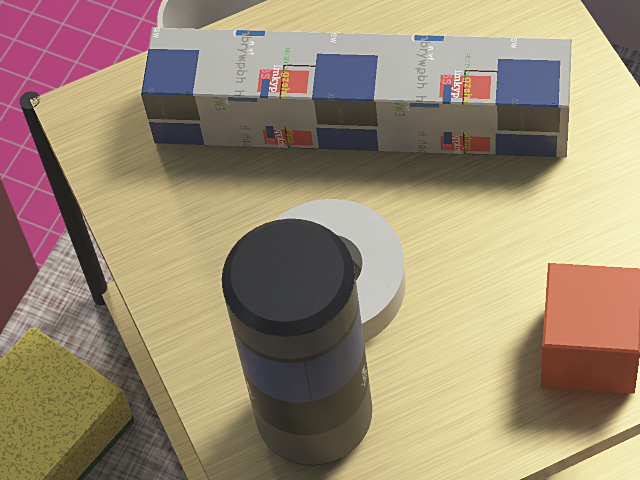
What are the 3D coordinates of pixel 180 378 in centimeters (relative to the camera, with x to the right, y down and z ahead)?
(-6.4, 6.4, 90.7)

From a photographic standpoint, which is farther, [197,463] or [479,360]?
[197,463]

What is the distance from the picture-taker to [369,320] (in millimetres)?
894

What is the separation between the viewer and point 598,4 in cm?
133.2

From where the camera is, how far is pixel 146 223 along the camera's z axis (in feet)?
3.118

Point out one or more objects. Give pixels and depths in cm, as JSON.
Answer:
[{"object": "block", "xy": [591, 328], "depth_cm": 85.6}, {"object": "box", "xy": [359, 91], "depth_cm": 92.5}]

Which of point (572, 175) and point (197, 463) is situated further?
point (197, 463)

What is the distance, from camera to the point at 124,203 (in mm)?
957

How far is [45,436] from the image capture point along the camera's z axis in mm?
1088

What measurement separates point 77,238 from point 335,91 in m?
0.237

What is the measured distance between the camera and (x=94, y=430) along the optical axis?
1.091 metres

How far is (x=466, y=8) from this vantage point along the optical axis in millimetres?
1000

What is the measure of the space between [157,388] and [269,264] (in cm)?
36.3

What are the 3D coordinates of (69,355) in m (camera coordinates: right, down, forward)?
(-0.141, 0.065, 1.112)

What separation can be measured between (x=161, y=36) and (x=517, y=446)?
262 millimetres

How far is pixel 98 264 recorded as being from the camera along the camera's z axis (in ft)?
3.728

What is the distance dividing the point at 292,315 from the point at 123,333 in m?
0.394
